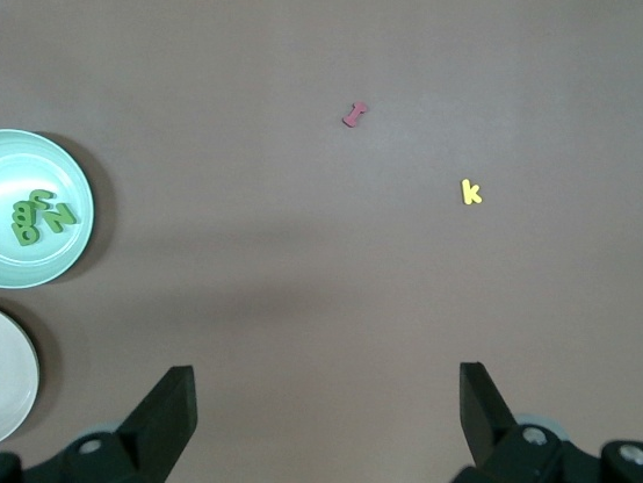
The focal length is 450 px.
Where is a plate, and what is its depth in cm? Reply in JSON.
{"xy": [27, 256], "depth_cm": 57.7}
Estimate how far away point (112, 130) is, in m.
0.578
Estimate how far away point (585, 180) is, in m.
0.610
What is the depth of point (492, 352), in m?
0.619
